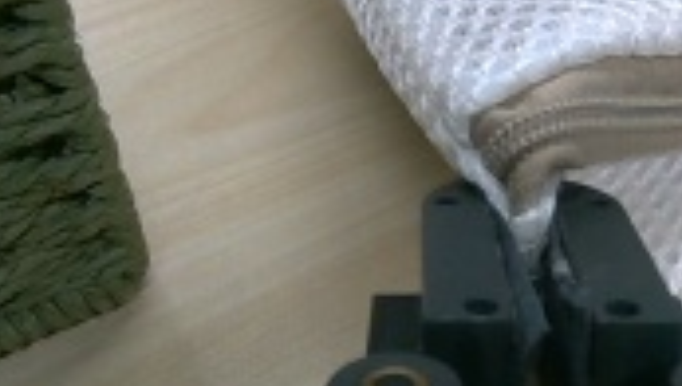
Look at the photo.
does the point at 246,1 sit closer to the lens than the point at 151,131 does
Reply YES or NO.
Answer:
NO.
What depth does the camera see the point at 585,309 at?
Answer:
0.078 metres.
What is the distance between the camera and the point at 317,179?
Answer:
0.195 metres.
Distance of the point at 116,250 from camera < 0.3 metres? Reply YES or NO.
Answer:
YES.
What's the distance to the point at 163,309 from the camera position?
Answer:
0.171 metres.
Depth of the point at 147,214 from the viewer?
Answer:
0.188 metres.
